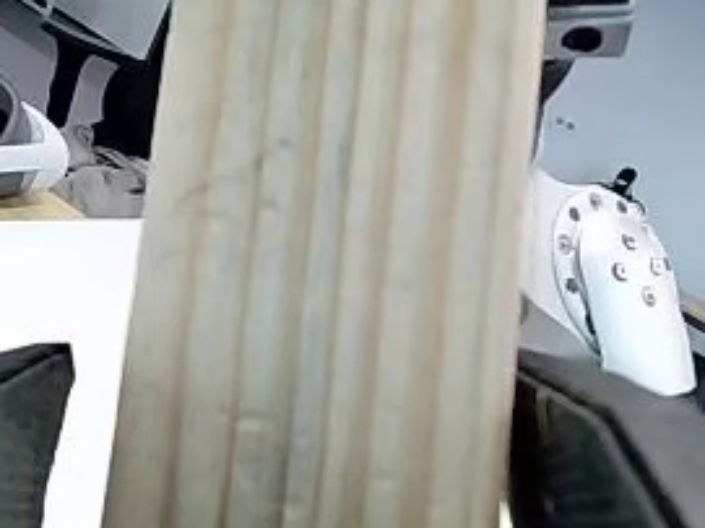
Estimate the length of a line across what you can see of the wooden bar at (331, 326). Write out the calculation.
Real size ≈ 4.0 cm
Opposite edges: (135, 309), (513, 342)
Apparent size = √((513 − 135)² + (342 − 309)²) = 379 px
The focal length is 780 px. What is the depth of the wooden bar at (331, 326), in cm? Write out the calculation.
Distance from the camera = focal length × real size ÷ apparent size = 780 × 4.0 ÷ 379 = 8.2 cm
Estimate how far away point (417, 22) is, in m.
0.082
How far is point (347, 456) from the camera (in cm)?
7.8
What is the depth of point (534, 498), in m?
0.083
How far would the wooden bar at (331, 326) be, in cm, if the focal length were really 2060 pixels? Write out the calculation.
Distance from the camera = focal length × real size ÷ apparent size = 2060 × 4.0 ÷ 379 = 21.7 cm
